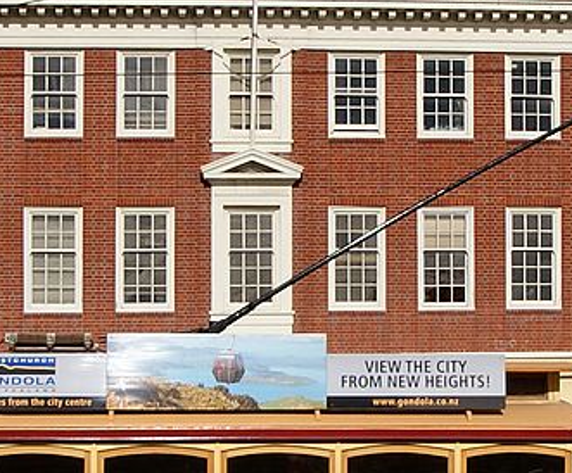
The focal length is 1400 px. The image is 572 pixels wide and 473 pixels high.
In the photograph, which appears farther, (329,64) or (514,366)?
(329,64)

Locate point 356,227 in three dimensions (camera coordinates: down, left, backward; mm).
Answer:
(-165, -1268, -25211)

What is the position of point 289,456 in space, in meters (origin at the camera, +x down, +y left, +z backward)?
(1.67, -0.03, -10.56)

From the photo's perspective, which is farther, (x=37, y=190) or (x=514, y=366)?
(x=37, y=190)

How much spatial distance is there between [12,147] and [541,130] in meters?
9.48

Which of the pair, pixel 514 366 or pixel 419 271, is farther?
pixel 419 271

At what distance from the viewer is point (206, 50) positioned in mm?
24995

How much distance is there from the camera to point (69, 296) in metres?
24.6

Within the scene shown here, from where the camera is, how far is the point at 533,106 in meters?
25.5

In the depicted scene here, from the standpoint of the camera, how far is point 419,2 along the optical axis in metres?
25.0

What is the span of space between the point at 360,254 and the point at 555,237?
3.56m

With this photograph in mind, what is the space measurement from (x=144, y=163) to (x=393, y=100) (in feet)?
15.0

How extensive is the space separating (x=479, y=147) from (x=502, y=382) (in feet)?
48.7

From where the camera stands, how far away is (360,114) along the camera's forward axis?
25348 millimetres

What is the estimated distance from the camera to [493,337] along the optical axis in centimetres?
2486

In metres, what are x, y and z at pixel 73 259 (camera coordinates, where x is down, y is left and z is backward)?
(0.41, 3.75, -24.68)

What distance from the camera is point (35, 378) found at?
10605mm

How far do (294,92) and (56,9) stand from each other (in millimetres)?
4419

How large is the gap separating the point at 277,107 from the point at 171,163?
2.11 meters

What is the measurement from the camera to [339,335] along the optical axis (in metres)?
24.6

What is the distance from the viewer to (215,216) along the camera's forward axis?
81.4 ft
